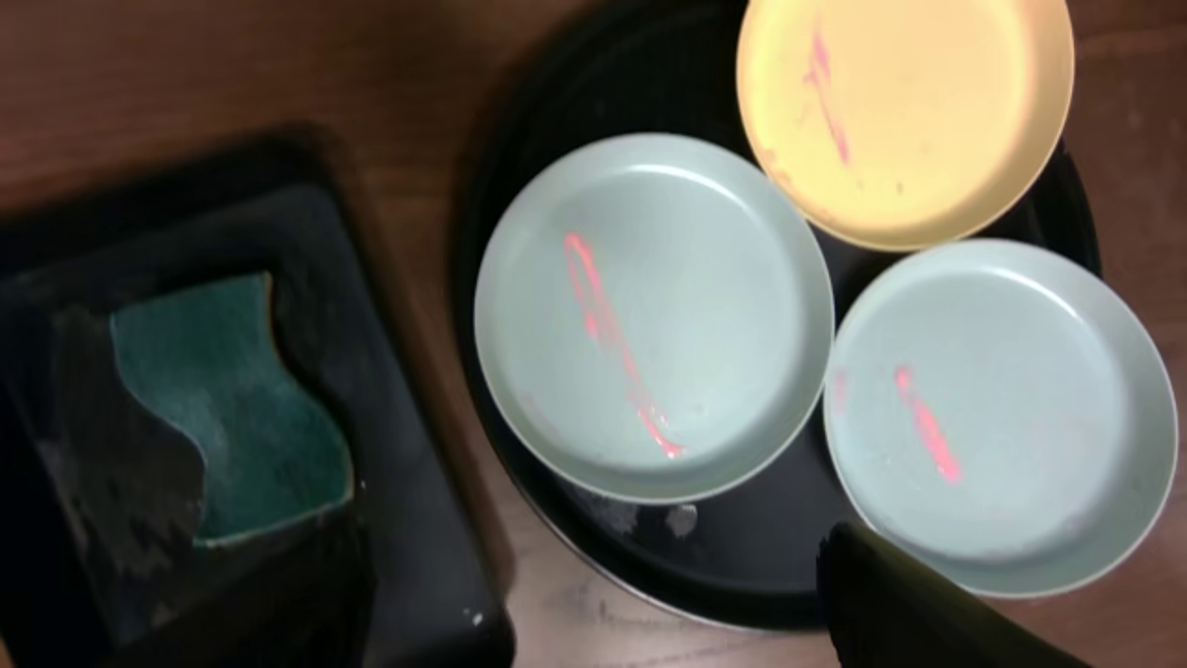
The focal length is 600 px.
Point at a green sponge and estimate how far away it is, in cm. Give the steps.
Location: (204, 372)
Edge pixels: (181, 291), (285, 525)
Apparent span = √((285 − 181)² + (525 − 291)²) = 256 px
True span ≈ 11.3 cm
Depth = focal length × true span / apparent span = 600 × 11.3 / 256 = 26.5 cm
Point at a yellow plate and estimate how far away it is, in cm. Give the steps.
Location: (904, 93)
Edge pixels: (746, 125), (1061, 125)
Apparent span = 1061 − 746 = 315 px
True span ≈ 17.3 cm
Depth = focal length × true span / apparent span = 600 × 17.3 / 315 = 33.0 cm
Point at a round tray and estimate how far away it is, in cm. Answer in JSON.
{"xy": [714, 557], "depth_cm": 31.8}
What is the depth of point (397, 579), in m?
0.297
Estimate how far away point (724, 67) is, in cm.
33.5
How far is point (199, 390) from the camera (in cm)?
26.5
